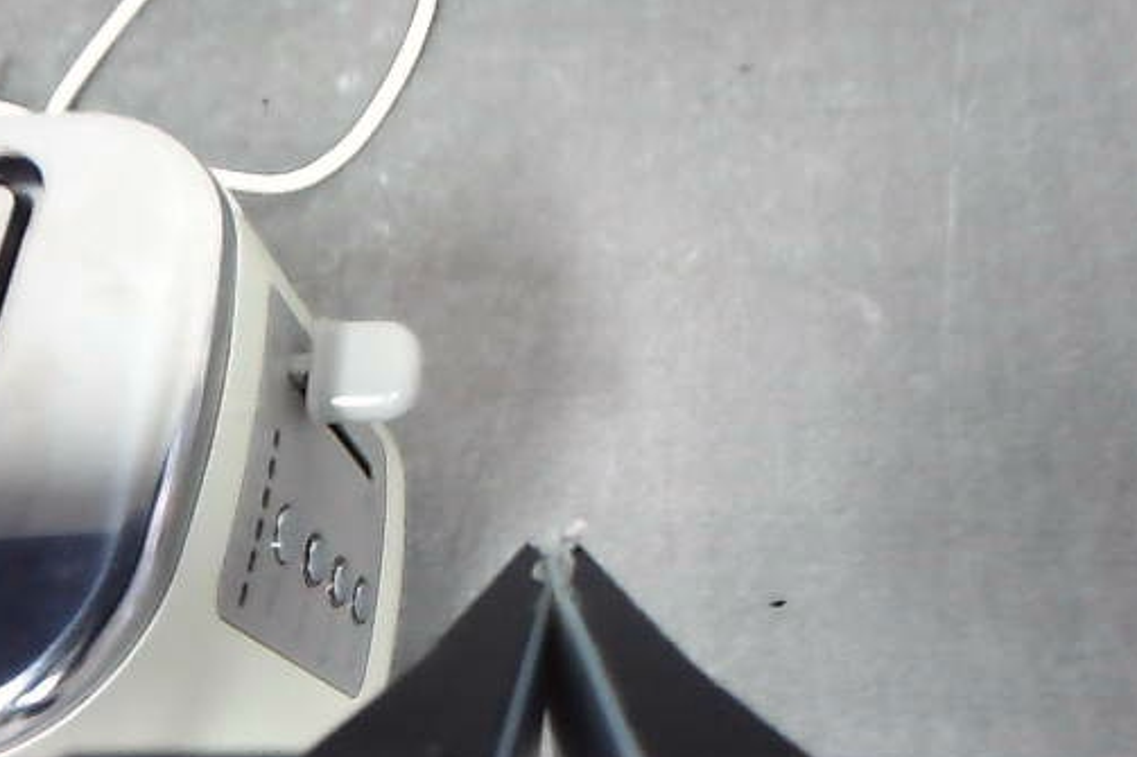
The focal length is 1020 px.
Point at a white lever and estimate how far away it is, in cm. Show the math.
Location: (365, 373)
Endpoints: (308, 370), (421, 374)
Span in the image = sqrt((421 - 308)^2 + (374 - 370)^2) = 113 px
True span ≈ 2.9 cm
Depth = focal length * true span / span in the image = 1020 * 2.9 / 113 = 26.2 cm
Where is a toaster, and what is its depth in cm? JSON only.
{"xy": [35, 484], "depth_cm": 20.2}
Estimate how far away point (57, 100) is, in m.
0.505
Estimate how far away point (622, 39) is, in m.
0.487
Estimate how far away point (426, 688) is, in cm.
9.0
